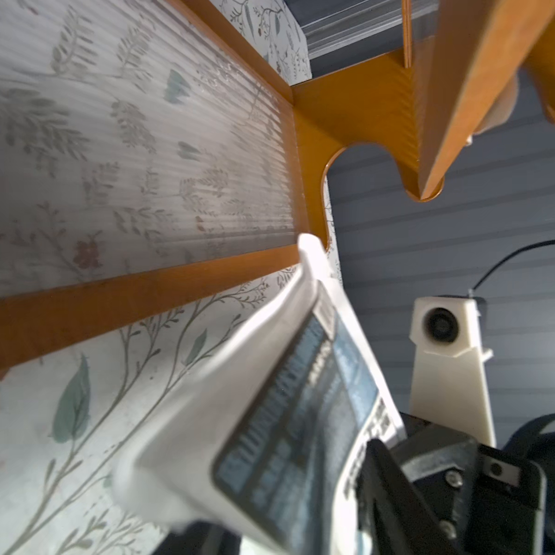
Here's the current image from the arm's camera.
Does reaching the white-backed pouch mean moving the hand left or right? Answer: left
